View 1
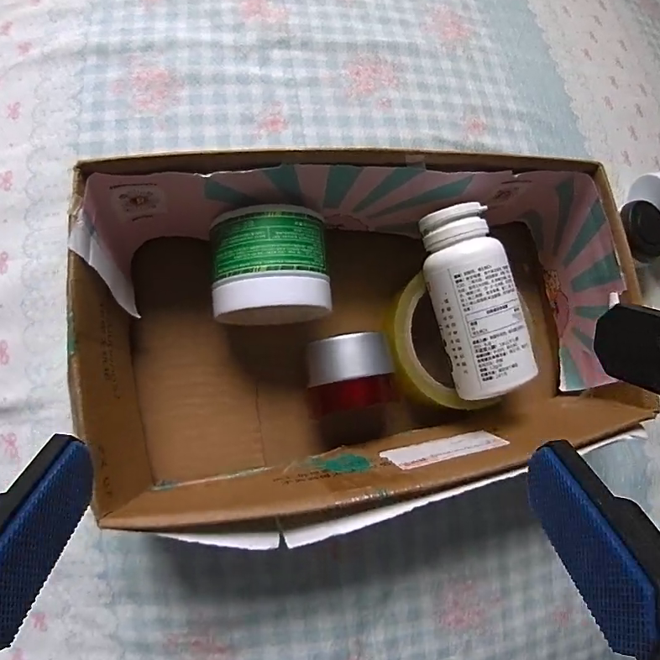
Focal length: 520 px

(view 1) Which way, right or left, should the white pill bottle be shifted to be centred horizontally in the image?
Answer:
left
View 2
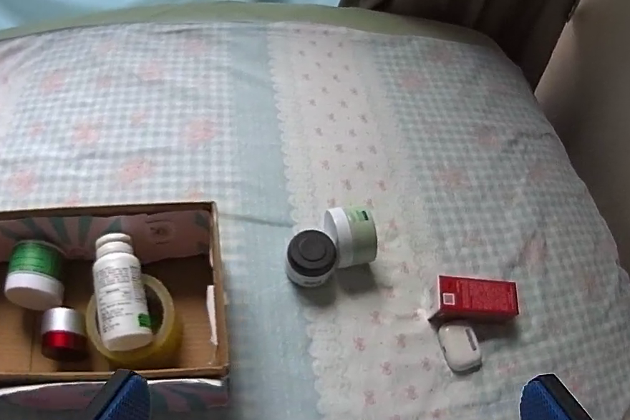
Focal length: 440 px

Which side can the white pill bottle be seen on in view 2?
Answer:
left
